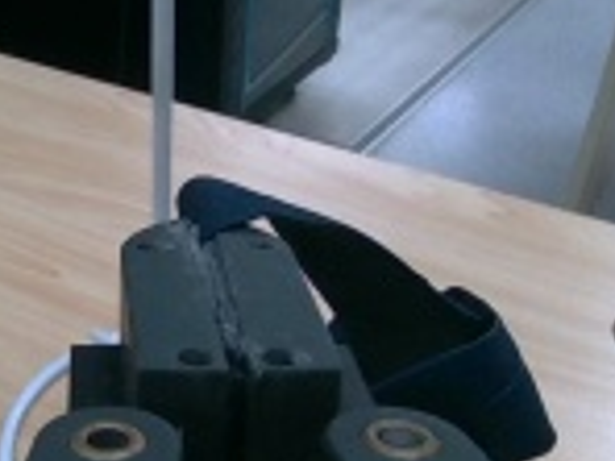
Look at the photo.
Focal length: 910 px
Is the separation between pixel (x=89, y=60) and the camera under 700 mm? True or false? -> false
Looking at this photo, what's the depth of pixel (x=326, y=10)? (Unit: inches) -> Looking through the camera, pixel (x=326, y=10) is about 82.4 in away.
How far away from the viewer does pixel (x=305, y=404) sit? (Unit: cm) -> Pixel (x=305, y=404) appears at a camera distance of 8.2 cm.
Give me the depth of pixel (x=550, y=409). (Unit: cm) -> Pixel (x=550, y=409) lies at roughly 36.7 cm from the camera.
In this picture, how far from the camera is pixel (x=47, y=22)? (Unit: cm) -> From where the picture was taken, pixel (x=47, y=22) is about 146.4 cm away.
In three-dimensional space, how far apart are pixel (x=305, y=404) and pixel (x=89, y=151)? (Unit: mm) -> Pixel (x=305, y=404) and pixel (x=89, y=151) sit about 442 mm from each other.
